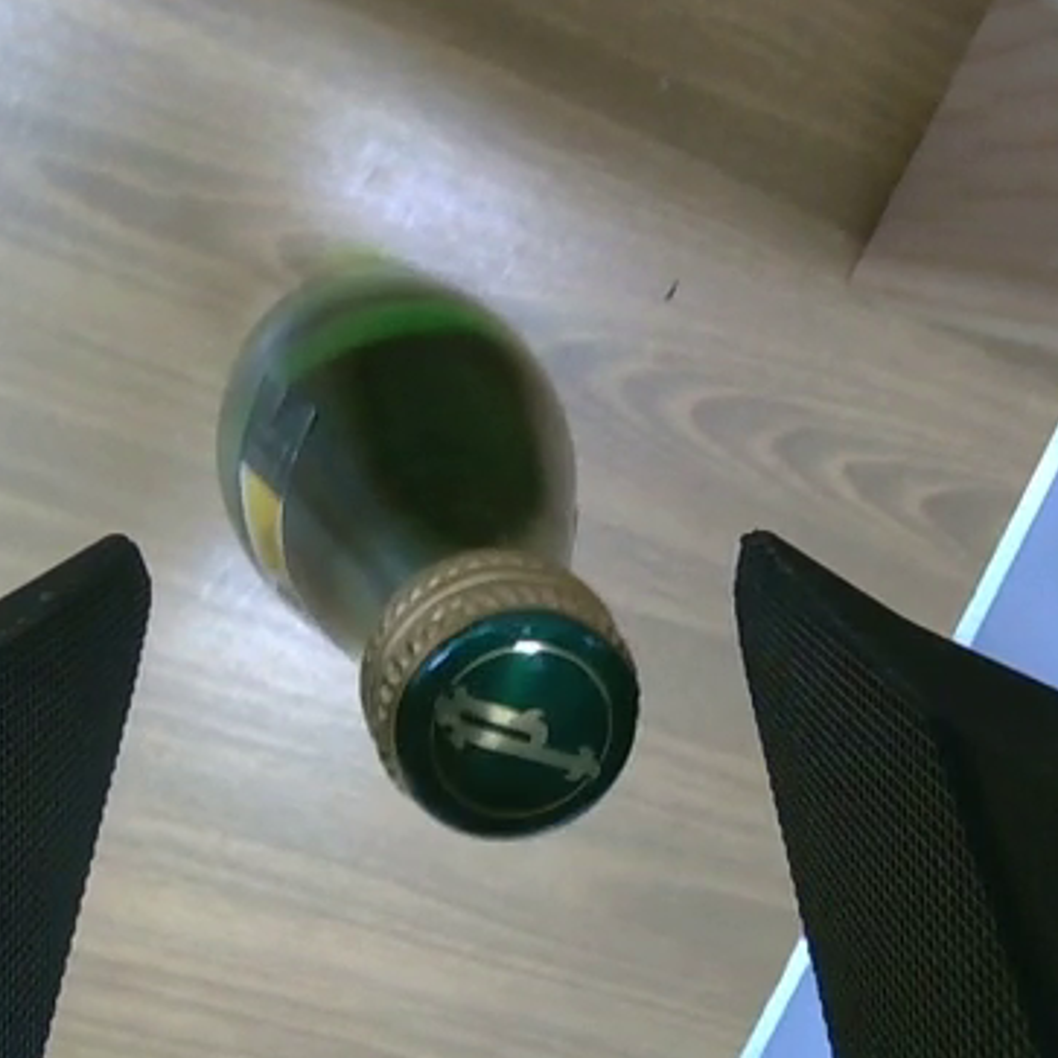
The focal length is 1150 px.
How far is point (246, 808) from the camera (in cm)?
31.0
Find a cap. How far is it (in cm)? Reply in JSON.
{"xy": [502, 689], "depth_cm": 11.2}
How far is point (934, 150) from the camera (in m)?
0.298
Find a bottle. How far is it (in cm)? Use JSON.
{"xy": [397, 456], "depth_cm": 16.4}
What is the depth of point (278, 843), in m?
0.314
